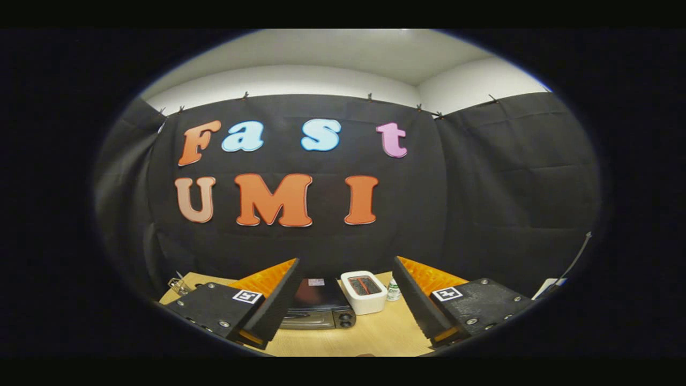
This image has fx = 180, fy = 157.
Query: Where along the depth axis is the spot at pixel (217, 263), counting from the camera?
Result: I'd estimate 26.9in.
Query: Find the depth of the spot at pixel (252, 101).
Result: About 30.3in from the camera.
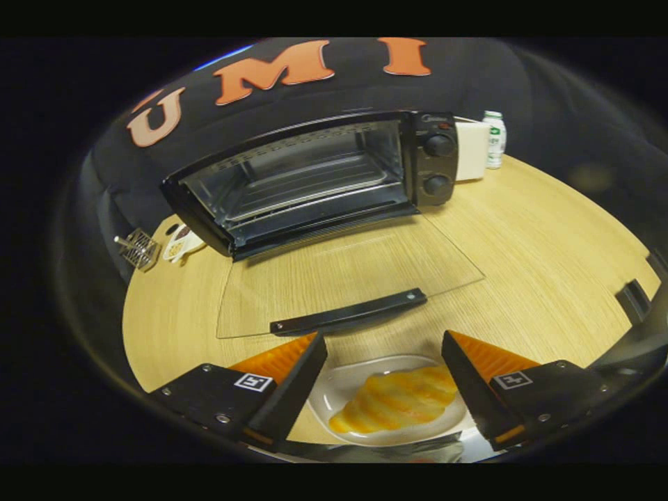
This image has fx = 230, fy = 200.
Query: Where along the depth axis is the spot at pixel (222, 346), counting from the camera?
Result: I'd estimate 9.7in.
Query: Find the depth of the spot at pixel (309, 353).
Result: About 4.9in from the camera.
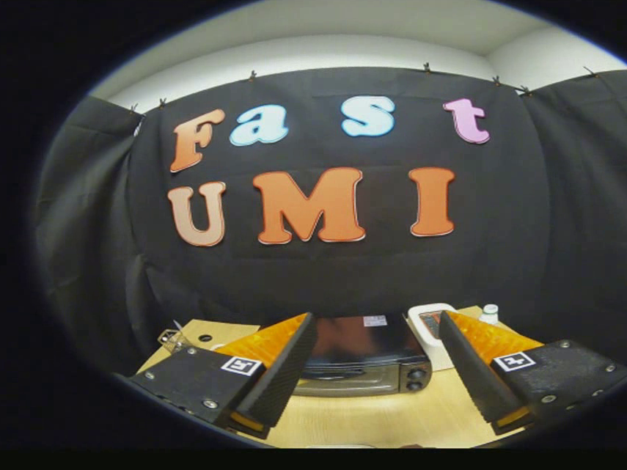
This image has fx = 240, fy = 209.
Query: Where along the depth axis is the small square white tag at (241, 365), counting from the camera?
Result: I'd estimate 3.3in.
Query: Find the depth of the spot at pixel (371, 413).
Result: About 13.9in from the camera.
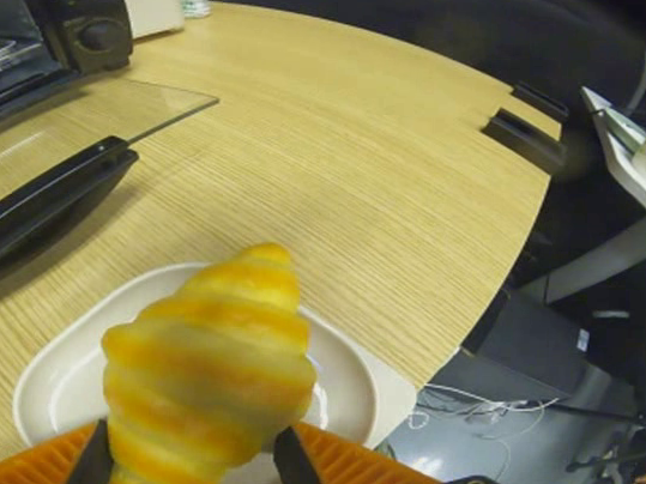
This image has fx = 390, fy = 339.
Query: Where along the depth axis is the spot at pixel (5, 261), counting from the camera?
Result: I'd estimate 6.0in.
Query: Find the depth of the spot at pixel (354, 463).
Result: About 4.0in from the camera.
